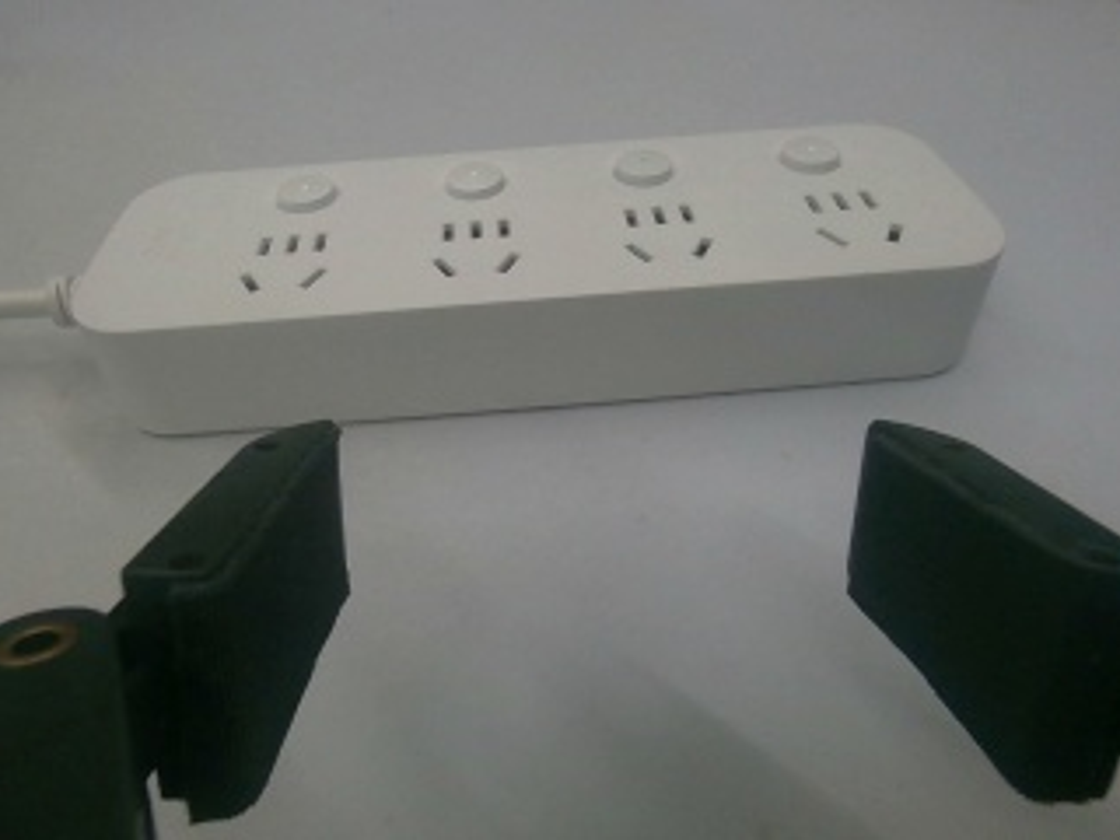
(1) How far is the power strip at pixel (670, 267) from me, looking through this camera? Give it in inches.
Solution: 6.2 in.
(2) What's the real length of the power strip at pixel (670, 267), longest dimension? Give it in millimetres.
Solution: 196 mm.
